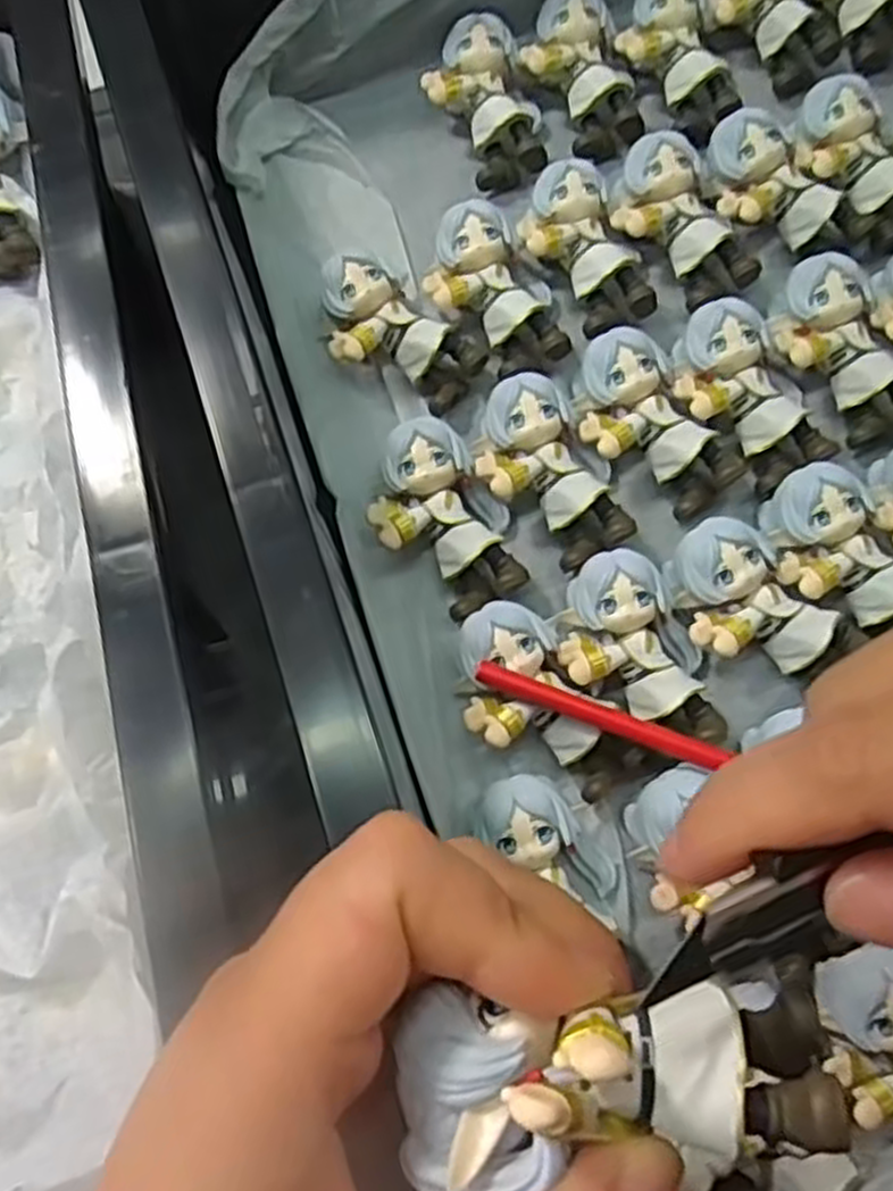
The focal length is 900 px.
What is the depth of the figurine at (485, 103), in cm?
32.9
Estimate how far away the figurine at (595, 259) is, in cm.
30.7
